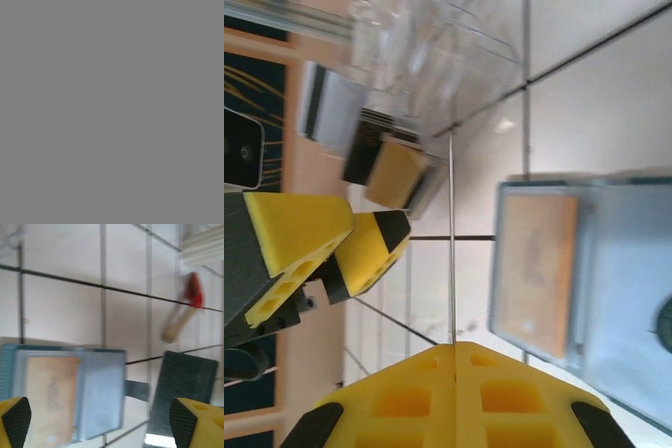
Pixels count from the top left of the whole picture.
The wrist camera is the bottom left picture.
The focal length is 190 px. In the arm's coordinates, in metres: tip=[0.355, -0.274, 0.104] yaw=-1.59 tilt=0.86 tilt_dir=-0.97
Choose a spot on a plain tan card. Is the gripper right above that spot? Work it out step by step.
Plain tan card: at (51, 396)
Where the gripper would land: (30, 378)
Error right in the picture: about 0.020 m
Error up in the picture: about -0.020 m
Picture right, in the arm's axes = (cos(yaw), sin(yaw)) = (cos(-1.59), sin(-1.59)) = (-0.019, -1.000)
Picture up, in the arm's axes = (-sin(yaw), cos(yaw)) = (1.000, -0.019)
Move = error right * picture right + error up * picture up = 0.020 * (-0.019, -1.000) + (-0.020) * (1.000, -0.019) = (-0.020, -0.020) m
Goal = tip + move = (0.355, -0.274) + (-0.020, -0.020) = (0.335, -0.294) m
Distance to move = sqrt((-0.020)^2 + (-0.020)^2) = 0.028 m
Lined up (within 0.02 m)? 0.028 >= 0.02, so no
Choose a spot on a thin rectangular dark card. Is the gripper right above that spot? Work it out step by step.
Thin rectangular dark card: at (185, 386)
Where the gripper would land: (30, 378)
Error right in the picture: about 0.087 m
Error up in the picture: about -0.004 m
Picture right, in the arm's axes = (cos(yaw), sin(yaw)) = (cos(-1.59), sin(-1.59)) = (-0.019, -1.000)
Picture up, in the arm's axes = (-sin(yaw), cos(yaw)) = (1.000, -0.019)
Move = error right * picture right + error up * picture up = 0.087 * (-0.019, -1.000) + (-0.004) * (1.000, -0.019) = (-0.006, -0.087) m
Goal = tip + move = (0.355, -0.274) + (-0.006, -0.087) = (0.349, -0.361) m
Distance to move = sqrt((-0.006)^2 + (-0.087)^2) = 0.087 m
Lined up (within 0.02 m)? 0.087 >= 0.02, so no
